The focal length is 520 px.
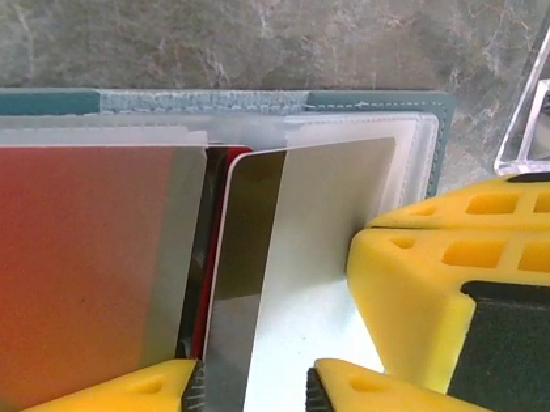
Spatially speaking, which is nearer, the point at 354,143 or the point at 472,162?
the point at 354,143

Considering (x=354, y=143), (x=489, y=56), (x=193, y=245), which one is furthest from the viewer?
(x=489, y=56)

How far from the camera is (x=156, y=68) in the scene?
2.99 inches

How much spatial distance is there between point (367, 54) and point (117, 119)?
61mm

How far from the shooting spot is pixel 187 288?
0.086m

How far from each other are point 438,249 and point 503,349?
23mm

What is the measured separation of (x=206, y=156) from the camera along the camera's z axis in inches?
3.15

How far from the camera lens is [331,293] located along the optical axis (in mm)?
122

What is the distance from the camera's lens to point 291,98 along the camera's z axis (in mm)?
99

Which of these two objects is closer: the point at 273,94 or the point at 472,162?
the point at 273,94

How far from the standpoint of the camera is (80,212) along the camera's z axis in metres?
0.067

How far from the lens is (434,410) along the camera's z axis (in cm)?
7.2

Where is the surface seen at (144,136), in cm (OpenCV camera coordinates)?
(-1.9, -1.0, 7.2)

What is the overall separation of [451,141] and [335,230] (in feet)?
0.198

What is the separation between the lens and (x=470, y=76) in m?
0.148

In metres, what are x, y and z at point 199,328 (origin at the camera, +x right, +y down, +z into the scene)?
(-0.013, 0.022, 0.091)

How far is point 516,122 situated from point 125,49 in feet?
0.500

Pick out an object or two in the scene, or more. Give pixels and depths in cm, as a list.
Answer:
- silver card [325, 229]: 11.1 cm
- red card [7, 281]: 6.3 cm
